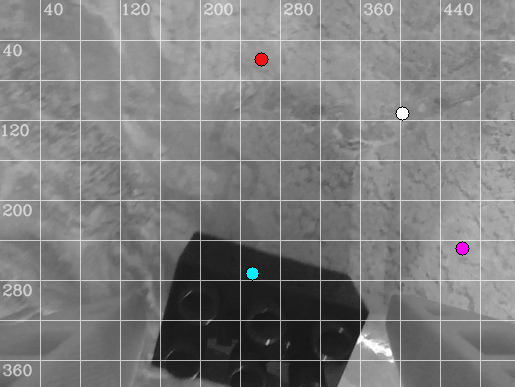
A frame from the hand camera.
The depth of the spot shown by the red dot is 82 mm.
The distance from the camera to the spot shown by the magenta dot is 93 mm.
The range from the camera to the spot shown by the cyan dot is 77 mm.
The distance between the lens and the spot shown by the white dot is 85 mm.
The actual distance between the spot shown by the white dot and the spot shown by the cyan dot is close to 58 mm.
